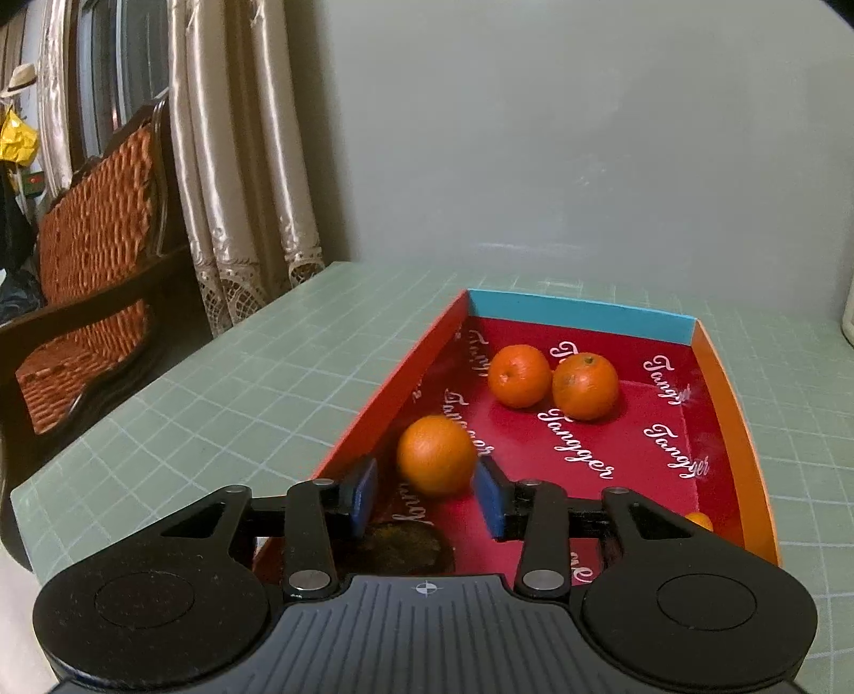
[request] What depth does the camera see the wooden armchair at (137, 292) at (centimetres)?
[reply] 51.2 centimetres from the camera.
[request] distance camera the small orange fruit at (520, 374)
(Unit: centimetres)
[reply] 22.9 centimetres from the camera.
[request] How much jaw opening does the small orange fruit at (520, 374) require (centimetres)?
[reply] roughly 3.8 centimetres
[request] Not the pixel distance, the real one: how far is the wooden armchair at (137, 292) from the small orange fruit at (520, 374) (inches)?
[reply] approx 23.8 inches
